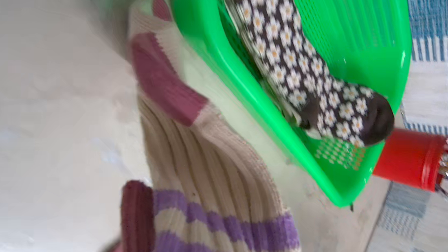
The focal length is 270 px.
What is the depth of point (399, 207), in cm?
85.7
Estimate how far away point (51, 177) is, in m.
0.207
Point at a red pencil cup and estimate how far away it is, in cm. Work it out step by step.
Location: (408, 163)
Opposite edges: (403, 183), (418, 132)
Apparent span = √((418 − 403)² + (183 − 132)²) = 53 px
Actual span ≈ 9.8 cm
Distance from the camera = focal length × actual span / apparent span = 270 × 9.8 / 53 = 49.9 cm
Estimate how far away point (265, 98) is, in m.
0.215
